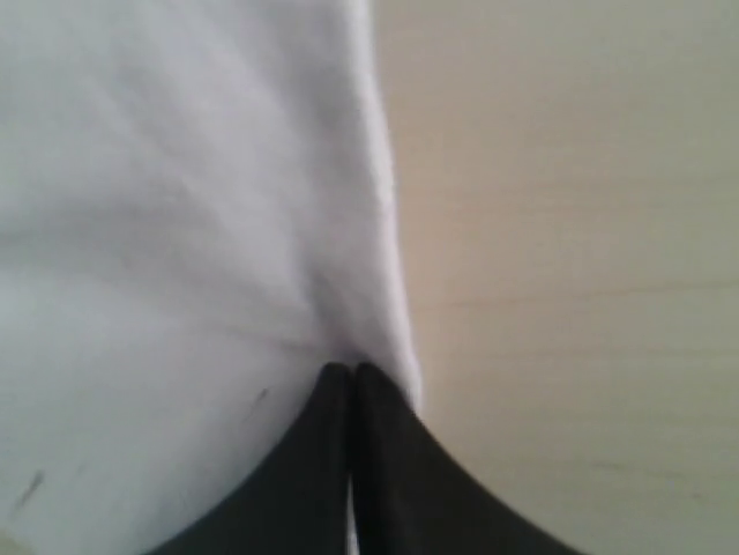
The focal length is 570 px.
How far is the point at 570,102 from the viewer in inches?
3.50

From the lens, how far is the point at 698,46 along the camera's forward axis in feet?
0.272

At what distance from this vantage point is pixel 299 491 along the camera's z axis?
71 mm

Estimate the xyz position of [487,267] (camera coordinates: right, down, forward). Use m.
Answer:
(0.020, 0.002, 0.097)

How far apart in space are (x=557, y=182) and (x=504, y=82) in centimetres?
1.8

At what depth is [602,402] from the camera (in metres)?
0.097

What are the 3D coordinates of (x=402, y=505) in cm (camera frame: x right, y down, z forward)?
(0.4, 3.0, 6.9)

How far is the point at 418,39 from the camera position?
3.64 inches

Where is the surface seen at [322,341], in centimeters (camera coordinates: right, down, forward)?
(-0.9, 1.8, 11.6)

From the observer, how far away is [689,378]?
9.3 cm

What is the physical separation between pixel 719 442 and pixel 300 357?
76 millimetres

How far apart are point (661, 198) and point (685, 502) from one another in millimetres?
52

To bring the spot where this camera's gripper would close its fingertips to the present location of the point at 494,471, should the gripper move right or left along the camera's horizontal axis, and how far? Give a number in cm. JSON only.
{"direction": "right", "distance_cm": 2.4}

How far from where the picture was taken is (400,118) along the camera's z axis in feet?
0.314

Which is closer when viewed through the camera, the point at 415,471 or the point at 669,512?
the point at 415,471

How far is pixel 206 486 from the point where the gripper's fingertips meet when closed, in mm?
39

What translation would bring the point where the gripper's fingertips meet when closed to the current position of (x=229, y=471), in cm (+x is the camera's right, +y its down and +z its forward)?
(-2.9, 1.5, 0.3)

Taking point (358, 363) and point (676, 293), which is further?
point (358, 363)

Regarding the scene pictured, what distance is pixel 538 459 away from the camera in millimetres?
102

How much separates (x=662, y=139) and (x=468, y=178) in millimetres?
29

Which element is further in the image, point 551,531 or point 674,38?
point 551,531

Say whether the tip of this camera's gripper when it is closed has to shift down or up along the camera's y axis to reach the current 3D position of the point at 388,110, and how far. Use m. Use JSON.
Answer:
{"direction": "up", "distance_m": 0.056}

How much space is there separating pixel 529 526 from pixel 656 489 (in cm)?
4.5

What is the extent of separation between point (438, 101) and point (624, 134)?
0.029 meters

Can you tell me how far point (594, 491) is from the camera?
0.100 m
